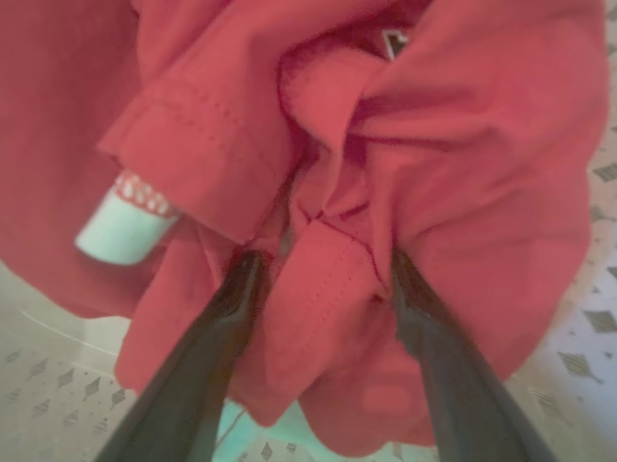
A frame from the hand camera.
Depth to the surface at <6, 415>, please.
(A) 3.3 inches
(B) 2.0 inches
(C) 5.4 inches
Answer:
C
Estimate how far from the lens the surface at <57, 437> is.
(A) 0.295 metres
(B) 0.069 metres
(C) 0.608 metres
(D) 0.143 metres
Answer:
D
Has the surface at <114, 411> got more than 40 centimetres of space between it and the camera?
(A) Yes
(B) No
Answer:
B
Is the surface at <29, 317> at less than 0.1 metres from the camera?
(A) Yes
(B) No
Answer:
B
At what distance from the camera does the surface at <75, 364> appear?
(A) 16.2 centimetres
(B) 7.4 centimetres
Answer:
A
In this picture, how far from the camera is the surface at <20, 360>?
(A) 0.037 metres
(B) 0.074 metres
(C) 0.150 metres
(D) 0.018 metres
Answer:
C
